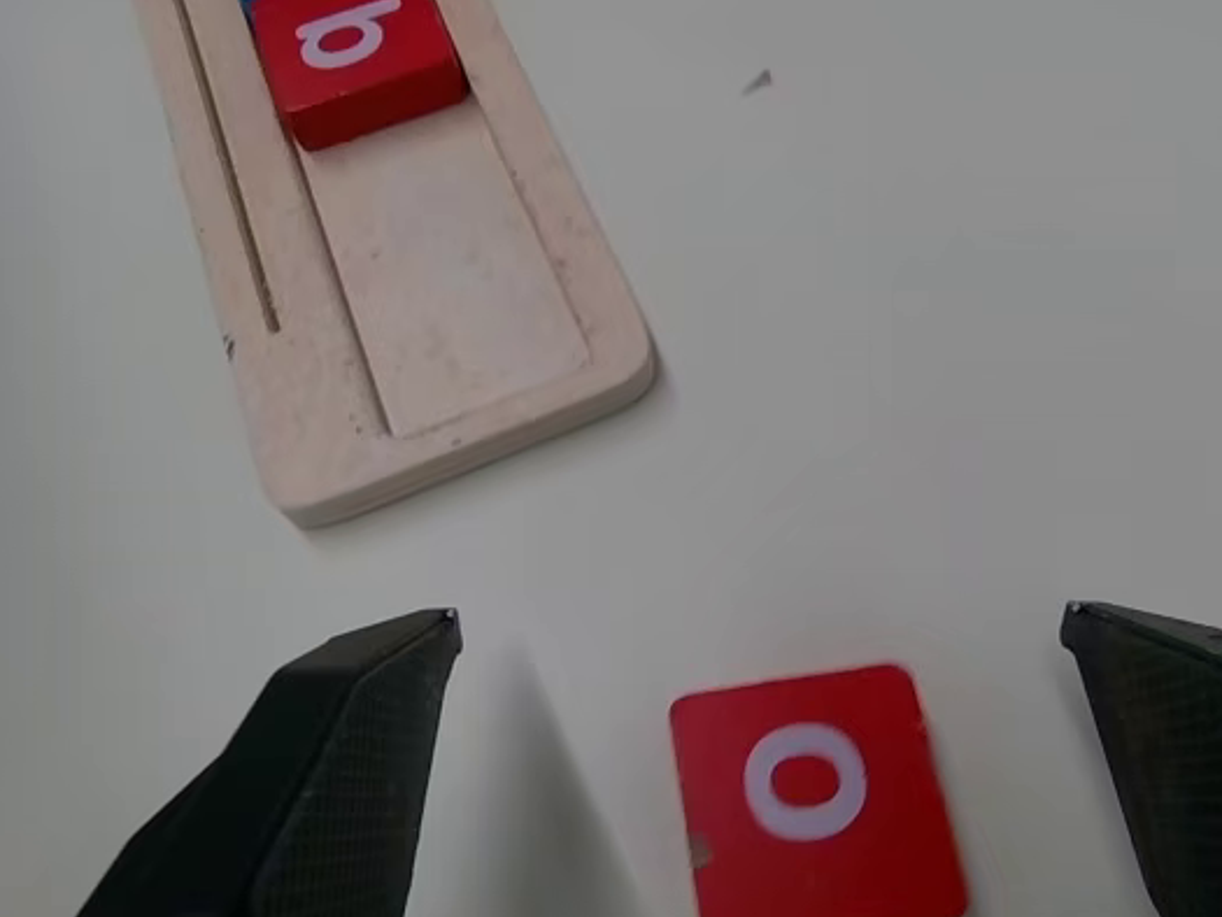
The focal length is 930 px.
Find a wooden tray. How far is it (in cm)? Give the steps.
Pixel: (429, 313)
Edges: (208, 265), (567, 167)
Size in the image = √((567 - 208)² + (265 - 167)²) = 372 px
Actual size ≈ 6.4 cm
Depth = focal length × actual size / size in the image = 930 × 6.4 / 372 = 16.0 cm
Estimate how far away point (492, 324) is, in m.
0.149
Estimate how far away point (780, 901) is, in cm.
11.0
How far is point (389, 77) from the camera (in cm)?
15.9
